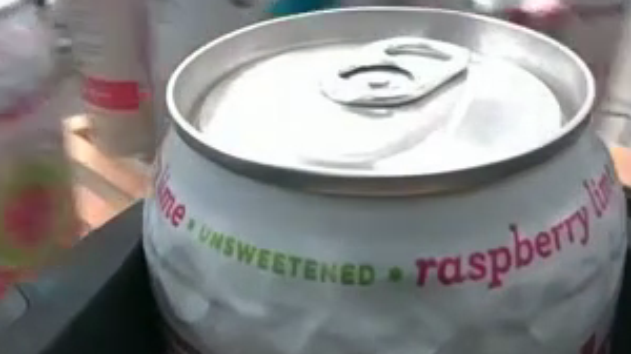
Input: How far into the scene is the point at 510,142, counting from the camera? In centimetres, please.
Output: 7.6 cm
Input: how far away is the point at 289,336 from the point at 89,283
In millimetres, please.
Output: 23 mm
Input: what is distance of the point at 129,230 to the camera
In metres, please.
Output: 0.092 m
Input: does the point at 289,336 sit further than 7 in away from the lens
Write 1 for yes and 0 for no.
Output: 0
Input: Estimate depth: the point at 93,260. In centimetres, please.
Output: 8.3 cm
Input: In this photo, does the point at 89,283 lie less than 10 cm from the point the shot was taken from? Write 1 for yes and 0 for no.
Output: 1
